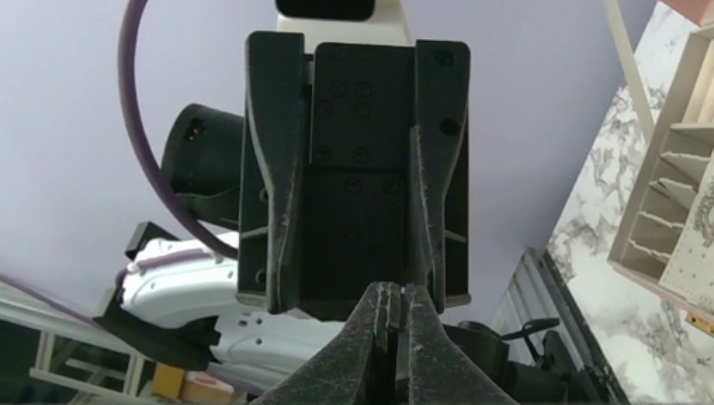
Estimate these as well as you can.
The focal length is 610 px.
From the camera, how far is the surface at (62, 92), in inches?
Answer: 31.7 in or so.
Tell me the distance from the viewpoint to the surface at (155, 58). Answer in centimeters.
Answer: 78.0 cm from the camera.
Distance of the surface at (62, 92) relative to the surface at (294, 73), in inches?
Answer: I'd say 26.7 in.
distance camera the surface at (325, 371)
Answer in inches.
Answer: Close to 3.5 in.
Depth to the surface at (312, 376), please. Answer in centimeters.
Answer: Maybe 8.8 cm.
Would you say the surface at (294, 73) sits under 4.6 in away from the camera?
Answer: No.
